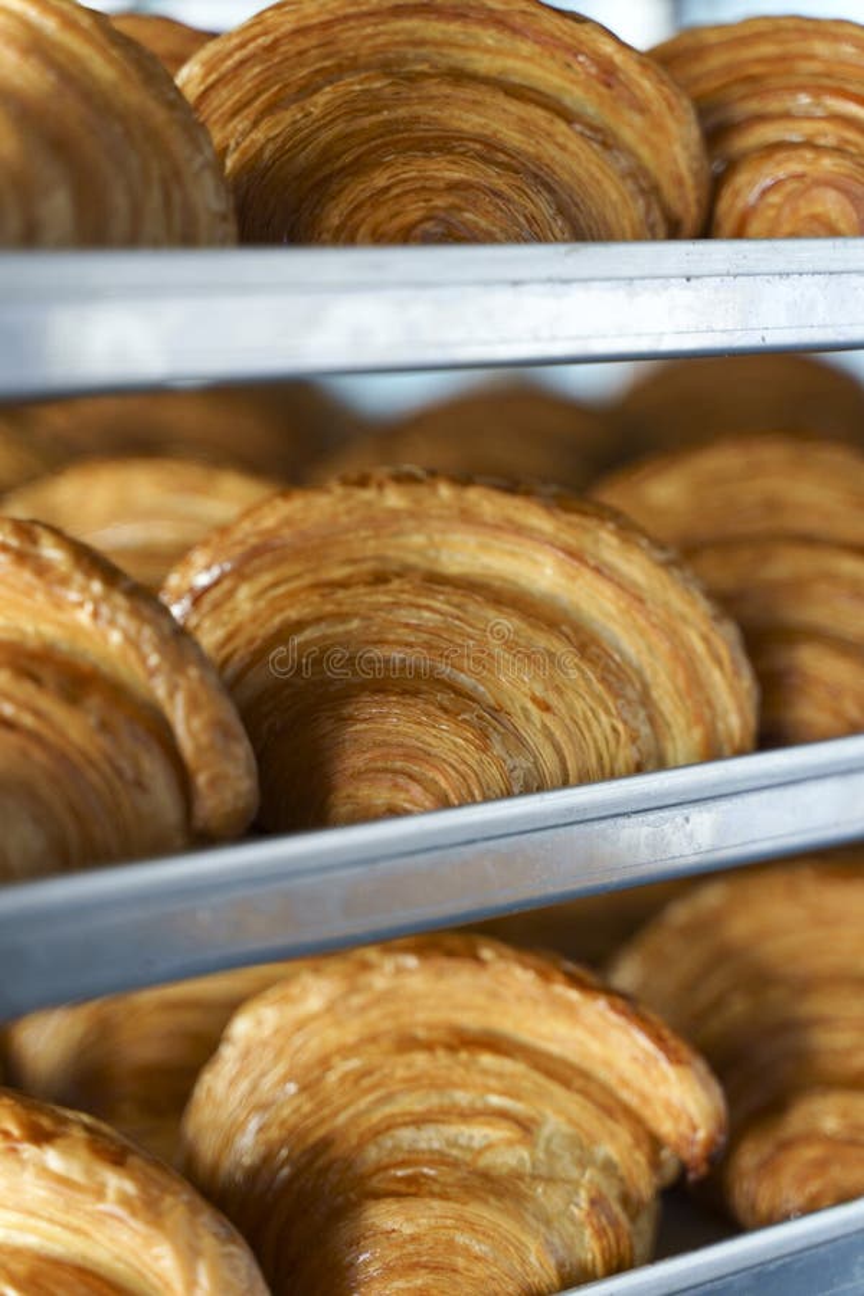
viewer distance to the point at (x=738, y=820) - 0.511m
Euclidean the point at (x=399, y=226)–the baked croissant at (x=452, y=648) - 0.095m
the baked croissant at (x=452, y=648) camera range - 0.543m
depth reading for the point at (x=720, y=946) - 0.638m
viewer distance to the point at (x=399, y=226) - 0.526m
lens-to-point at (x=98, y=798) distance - 0.467m
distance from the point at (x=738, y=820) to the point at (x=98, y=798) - 0.138m
